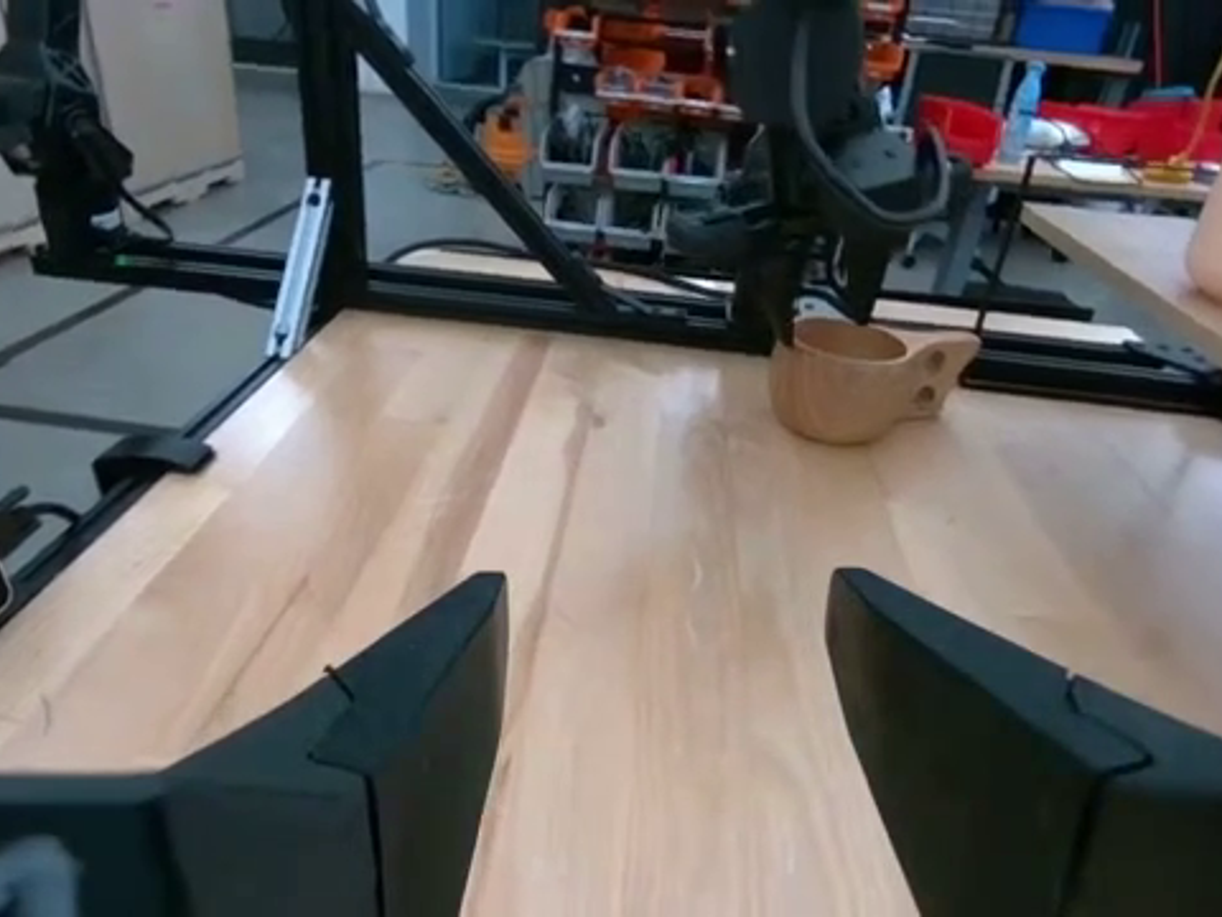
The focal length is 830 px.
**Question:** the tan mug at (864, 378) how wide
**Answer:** I'd say 82 millimetres.

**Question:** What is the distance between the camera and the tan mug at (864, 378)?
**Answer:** 529 millimetres from the camera.

